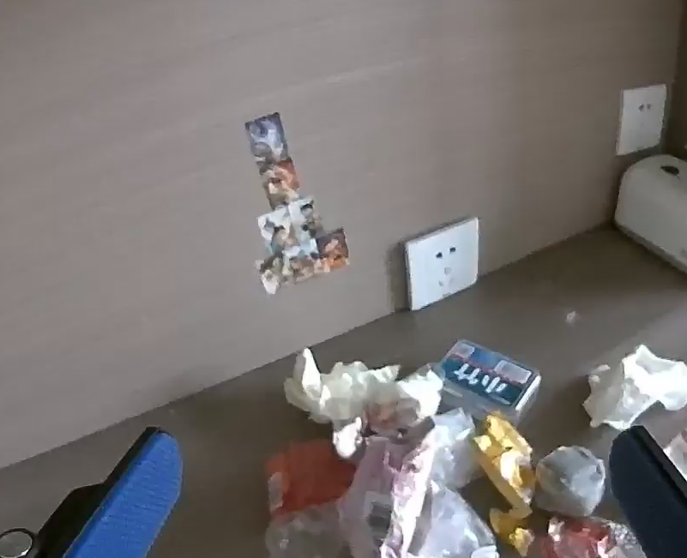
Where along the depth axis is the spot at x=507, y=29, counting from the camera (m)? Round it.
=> 0.42 meters
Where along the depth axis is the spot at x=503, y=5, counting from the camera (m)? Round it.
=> 0.41 meters
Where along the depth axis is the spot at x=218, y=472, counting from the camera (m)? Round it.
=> 0.43 meters
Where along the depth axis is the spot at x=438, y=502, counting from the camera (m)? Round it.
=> 0.32 meters
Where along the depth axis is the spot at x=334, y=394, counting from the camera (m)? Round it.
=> 0.43 meters
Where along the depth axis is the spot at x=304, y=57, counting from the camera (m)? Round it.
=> 0.38 meters
